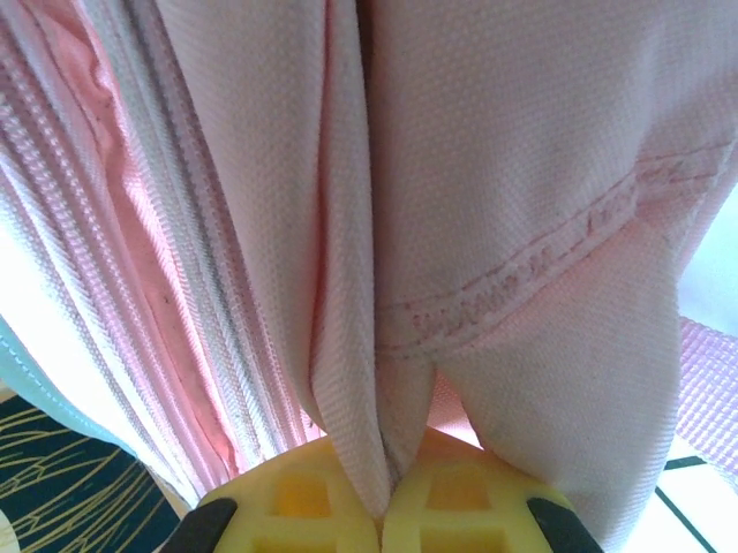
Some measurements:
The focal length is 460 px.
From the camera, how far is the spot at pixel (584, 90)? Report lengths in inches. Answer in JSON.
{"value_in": 2.3}
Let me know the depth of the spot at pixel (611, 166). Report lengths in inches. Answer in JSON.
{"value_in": 2.5}
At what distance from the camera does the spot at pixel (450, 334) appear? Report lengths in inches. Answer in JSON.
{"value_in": 2.6}
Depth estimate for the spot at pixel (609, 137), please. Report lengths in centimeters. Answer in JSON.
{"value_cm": 6.2}
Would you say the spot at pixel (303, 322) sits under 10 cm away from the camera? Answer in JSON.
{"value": true}
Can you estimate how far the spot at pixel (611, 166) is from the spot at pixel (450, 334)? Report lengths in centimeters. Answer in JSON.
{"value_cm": 3.3}
